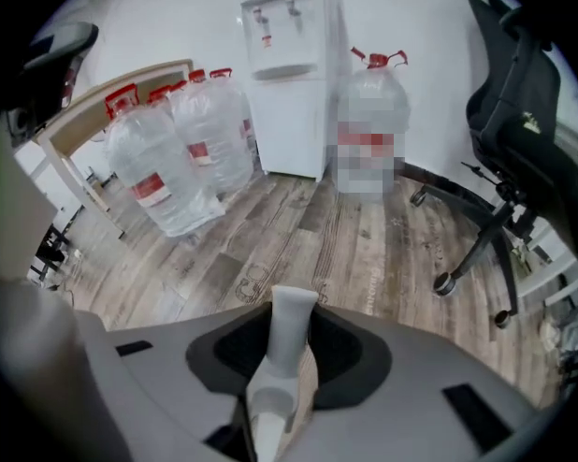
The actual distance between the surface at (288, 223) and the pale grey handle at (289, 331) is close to 397 millimeters.
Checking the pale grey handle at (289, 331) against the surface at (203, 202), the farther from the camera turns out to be the surface at (203, 202).
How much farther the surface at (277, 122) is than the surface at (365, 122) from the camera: 110 millimeters.
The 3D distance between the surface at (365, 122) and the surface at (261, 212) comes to 469 millimeters.
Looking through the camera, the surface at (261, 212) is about 511 millimeters away.
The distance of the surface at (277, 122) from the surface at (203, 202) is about 424 millimeters.
